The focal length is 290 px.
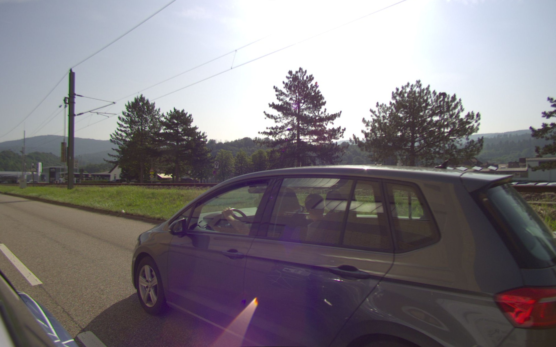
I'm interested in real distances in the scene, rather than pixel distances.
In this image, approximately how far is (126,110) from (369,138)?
1902 inches

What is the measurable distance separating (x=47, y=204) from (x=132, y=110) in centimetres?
3891

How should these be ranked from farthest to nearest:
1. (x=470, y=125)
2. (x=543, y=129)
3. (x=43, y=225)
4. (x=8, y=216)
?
(x=470, y=125), (x=543, y=129), (x=8, y=216), (x=43, y=225)

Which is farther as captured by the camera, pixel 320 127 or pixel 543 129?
pixel 320 127

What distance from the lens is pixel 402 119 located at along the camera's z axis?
21.3 metres

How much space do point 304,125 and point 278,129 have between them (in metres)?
2.68

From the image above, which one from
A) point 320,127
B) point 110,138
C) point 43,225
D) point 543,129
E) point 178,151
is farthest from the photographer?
point 110,138

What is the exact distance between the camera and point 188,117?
47024 mm

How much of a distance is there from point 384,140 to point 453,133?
5.89 m

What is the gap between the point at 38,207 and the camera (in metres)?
15.5

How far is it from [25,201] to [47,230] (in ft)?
51.3

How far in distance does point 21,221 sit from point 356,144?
2049 cm

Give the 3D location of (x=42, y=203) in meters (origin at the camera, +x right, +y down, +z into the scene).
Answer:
(-15.04, 1.93, 18.76)

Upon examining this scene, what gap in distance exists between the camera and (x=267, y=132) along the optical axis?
2945 cm

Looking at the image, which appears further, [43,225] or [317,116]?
[317,116]

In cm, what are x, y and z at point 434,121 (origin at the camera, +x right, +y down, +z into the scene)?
(1293, -397, 2316)

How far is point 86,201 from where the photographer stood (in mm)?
15212

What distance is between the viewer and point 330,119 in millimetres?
29204

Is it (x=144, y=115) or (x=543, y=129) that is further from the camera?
(x=144, y=115)

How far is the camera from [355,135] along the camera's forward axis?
23.3 m

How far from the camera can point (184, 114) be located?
46.3m

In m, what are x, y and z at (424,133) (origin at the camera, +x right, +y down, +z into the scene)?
(13.12, -3.27, 25.05)

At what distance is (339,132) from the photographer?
2867 cm
